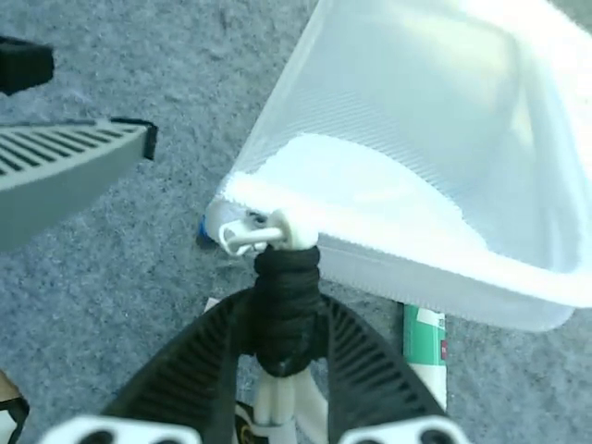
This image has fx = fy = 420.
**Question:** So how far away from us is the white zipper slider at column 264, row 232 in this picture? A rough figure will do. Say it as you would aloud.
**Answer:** one hundred eleven millimetres

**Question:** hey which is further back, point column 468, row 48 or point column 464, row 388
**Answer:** point column 468, row 48

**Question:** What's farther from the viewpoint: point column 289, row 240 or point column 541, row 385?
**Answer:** point column 541, row 385

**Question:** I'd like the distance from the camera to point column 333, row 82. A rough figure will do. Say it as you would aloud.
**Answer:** two hundred forty-one millimetres

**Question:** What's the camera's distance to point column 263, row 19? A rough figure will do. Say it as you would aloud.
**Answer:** two hundred fifty-five millimetres

